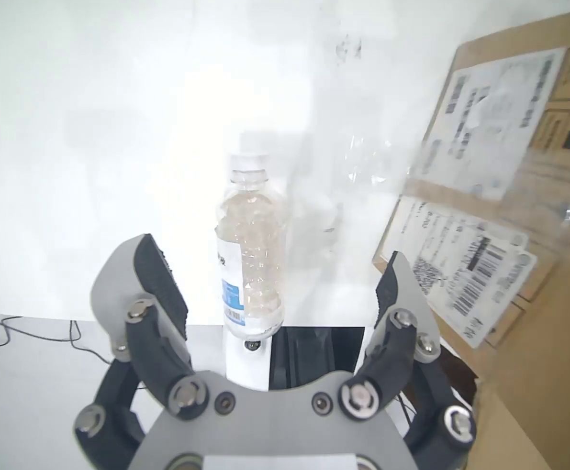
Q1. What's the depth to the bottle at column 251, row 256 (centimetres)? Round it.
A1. About 18 cm.

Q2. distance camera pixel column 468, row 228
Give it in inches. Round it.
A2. About 7 in.

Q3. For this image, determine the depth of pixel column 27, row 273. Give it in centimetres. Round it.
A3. About 22 cm.

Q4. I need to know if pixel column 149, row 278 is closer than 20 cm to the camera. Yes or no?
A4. Yes.

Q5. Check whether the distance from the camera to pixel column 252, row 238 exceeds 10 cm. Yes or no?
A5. Yes.

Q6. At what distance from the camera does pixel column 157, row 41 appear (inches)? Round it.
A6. About 7 in.

